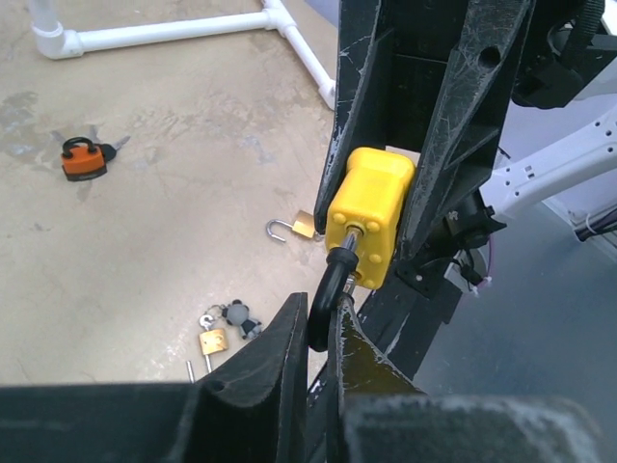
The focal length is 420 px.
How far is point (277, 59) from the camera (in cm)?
72.2
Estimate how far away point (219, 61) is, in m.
0.672
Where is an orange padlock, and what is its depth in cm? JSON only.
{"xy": [84, 159], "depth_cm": 48.7}
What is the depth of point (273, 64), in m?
0.714
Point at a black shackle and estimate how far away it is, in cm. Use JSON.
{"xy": [326, 294], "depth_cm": 13.1}
